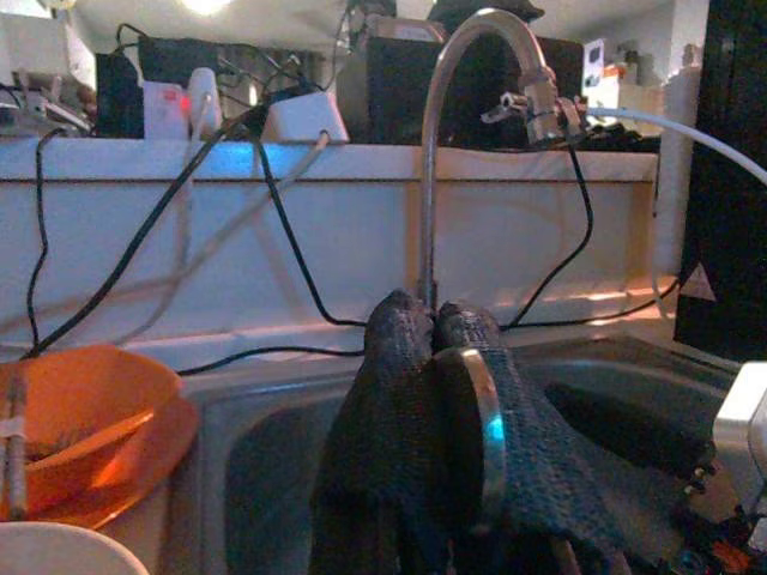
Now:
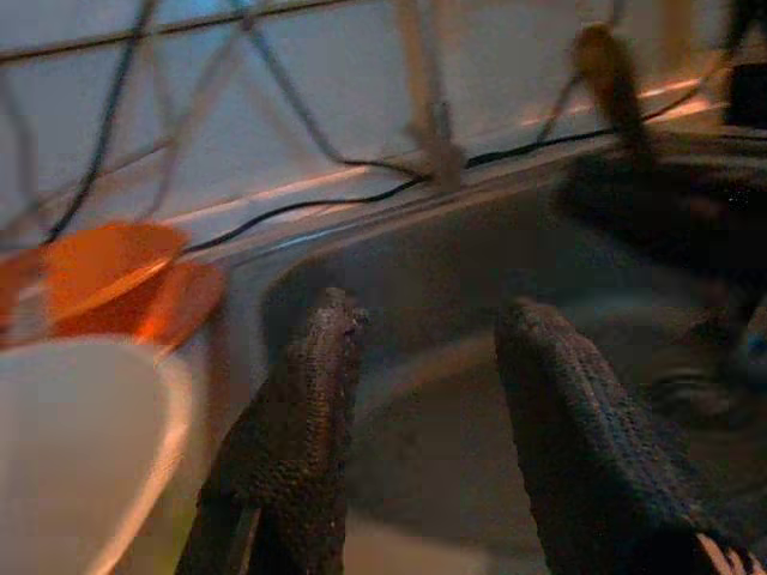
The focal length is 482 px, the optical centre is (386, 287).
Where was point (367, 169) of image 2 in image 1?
[351, 327]
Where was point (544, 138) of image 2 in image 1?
[519, 320]
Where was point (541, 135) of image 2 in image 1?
[517, 317]
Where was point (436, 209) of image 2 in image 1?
hidden
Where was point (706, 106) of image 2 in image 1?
[660, 314]
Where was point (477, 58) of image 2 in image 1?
[468, 243]
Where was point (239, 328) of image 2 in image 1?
[204, 481]
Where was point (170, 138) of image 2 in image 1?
[179, 270]
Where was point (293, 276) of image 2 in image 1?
[265, 424]
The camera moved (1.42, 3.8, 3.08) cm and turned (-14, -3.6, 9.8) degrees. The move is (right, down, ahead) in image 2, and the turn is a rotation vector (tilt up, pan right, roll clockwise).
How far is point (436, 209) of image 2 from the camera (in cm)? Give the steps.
Match in image 1: hidden, so can't triangulate
Depth ≈ 47.6 cm
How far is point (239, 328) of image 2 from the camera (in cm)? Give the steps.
Match in image 1: (204, 481)
Lens distortion: small
Corrected for the turn = (204, 481) rotated by (14, 3.6, -9.8) degrees = (272, 375)
Disparity in y = 375 − 328 = 47 px
Pixels from centre = 375 − 287 = 88 px
Depth = (focal length × move down − pixels from centre × move ahead) ÷ disparity = (482 × 3.8 − 88 × 3.08) ÷ 47 = (1831.6 − 271.04) ÷ 47 = 1560.56 ÷ 47 = 33.2 cm
